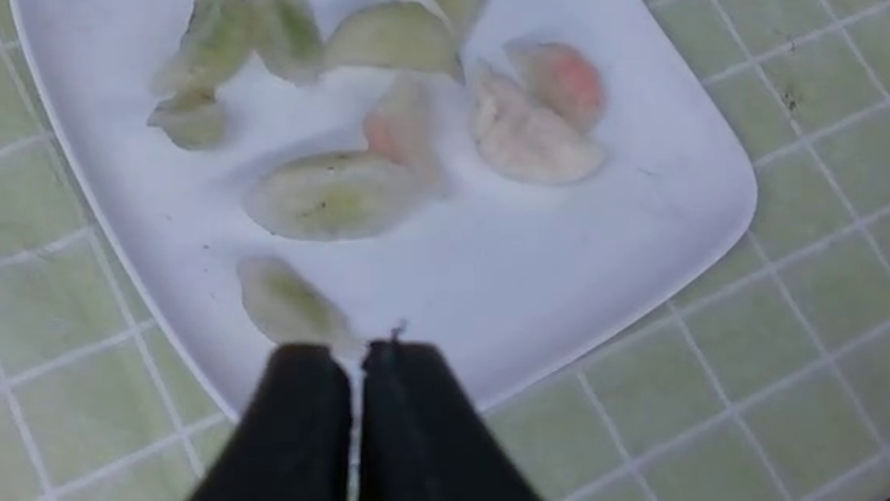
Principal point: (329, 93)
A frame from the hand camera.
How many millimetres is the white dumpling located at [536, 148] from the camera along each axis? The axes are x right, y down, z forward; give signed x, y, z. Answer: (78, 21, 534)
